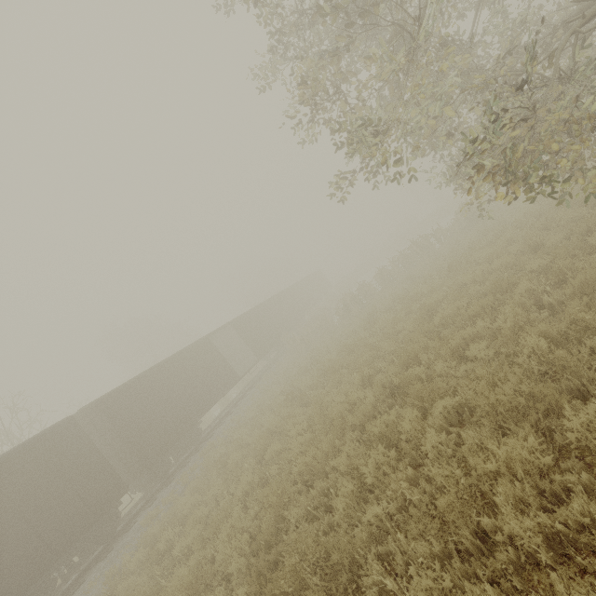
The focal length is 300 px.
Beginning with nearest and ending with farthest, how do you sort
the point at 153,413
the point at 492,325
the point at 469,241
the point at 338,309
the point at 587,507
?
1. the point at 587,507
2. the point at 492,325
3. the point at 153,413
4. the point at 469,241
5. the point at 338,309

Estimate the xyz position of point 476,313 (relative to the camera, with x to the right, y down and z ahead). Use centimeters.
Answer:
(443, 38, 739)

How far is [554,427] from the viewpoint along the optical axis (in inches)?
146

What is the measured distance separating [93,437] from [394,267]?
20.8 metres

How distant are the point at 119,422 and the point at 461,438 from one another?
43.7 ft

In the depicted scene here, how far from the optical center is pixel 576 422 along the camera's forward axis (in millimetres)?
3164

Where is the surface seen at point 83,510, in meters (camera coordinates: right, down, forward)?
(-7.37, 7.30, 10.23)

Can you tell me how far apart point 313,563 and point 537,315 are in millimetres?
6000

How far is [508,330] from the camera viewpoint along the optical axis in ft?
18.2

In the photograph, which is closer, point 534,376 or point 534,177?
point 534,376

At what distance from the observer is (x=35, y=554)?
8.89 metres

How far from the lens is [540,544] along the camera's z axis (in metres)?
2.79

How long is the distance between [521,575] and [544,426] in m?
1.78

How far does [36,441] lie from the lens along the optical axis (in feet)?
34.0

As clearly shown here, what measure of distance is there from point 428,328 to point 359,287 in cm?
1427

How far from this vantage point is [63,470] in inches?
412

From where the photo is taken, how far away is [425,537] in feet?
12.0

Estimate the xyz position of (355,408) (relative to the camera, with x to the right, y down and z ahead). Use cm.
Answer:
(151, 291, 786)

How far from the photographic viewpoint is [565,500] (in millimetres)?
2928

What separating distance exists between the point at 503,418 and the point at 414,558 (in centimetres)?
216

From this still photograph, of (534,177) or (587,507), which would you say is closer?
(587,507)

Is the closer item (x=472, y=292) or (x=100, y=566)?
(x=472, y=292)

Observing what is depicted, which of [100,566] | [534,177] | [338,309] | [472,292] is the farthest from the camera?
[338,309]
